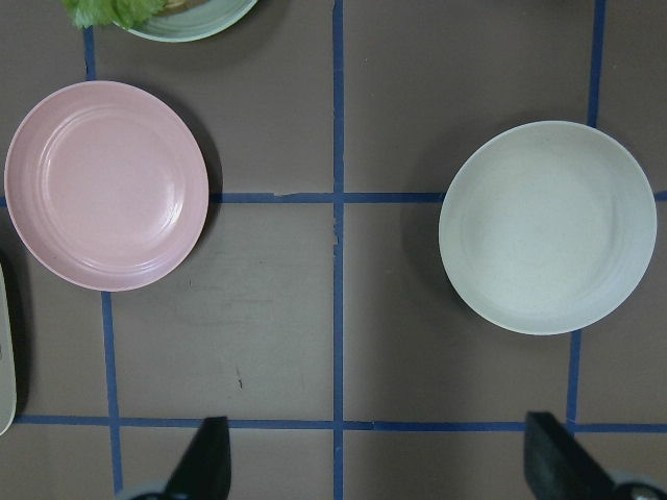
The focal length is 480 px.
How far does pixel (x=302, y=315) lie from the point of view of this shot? The camera is separated from pixel (x=302, y=315) by 49.8 cm.
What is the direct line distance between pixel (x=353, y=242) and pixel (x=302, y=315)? Taking depth into account, pixel (x=353, y=242) and pixel (x=302, y=315) are 9.2 cm apart.
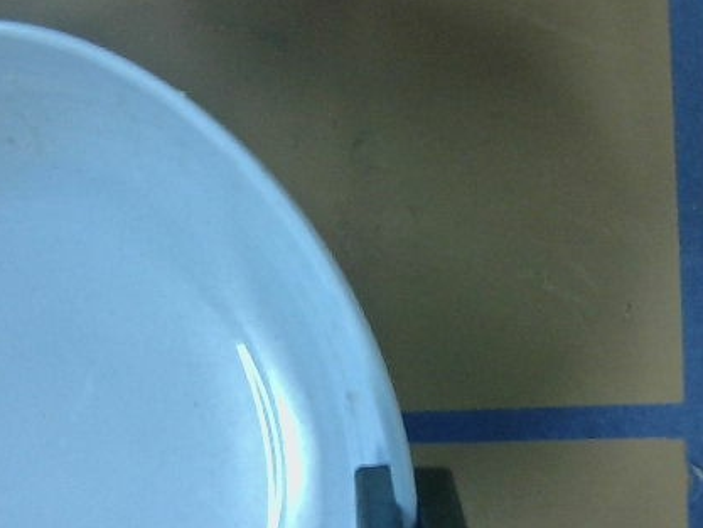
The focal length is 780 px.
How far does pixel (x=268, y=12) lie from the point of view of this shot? The camera is separated from pixel (x=268, y=12) by 20.8 cm.
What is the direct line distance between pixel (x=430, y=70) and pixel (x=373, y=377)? Taking depth into account, pixel (x=430, y=70) and pixel (x=373, y=377) are 9.2 cm apart.
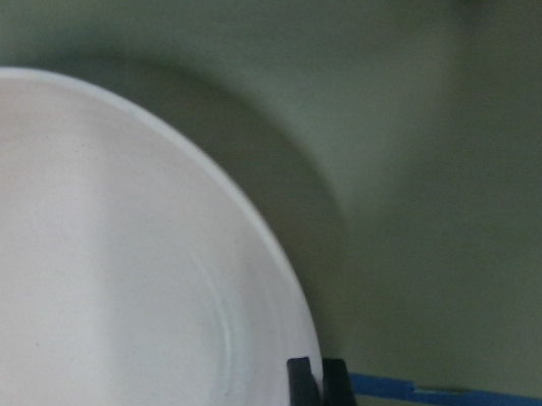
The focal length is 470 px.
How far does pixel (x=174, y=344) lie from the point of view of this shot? The camera is separated from pixel (x=174, y=344) by 19.6 cm.
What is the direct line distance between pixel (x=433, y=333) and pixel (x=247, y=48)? Taking depth into account, pixel (x=433, y=333) and pixel (x=247, y=48) are 13.5 cm apart.
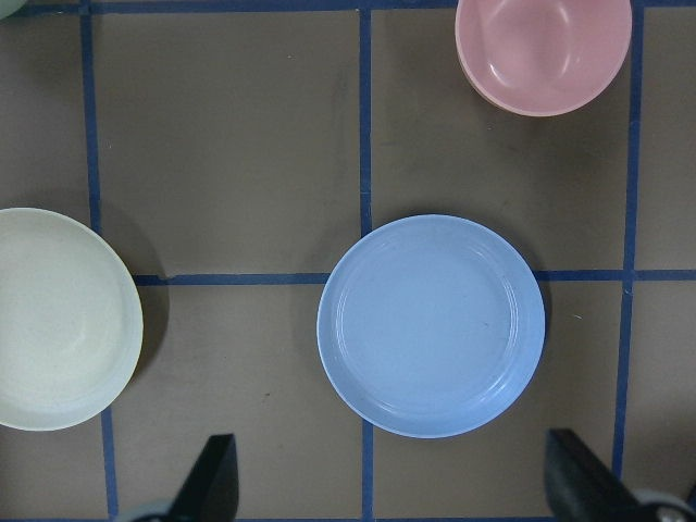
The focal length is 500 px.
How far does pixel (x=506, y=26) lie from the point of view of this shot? The camera is separated from pixel (x=506, y=26) by 43.4 cm.
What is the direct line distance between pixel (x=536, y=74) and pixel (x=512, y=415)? Taking depth into account, pixel (x=536, y=74) and pixel (x=512, y=415) are 31.2 cm apart.
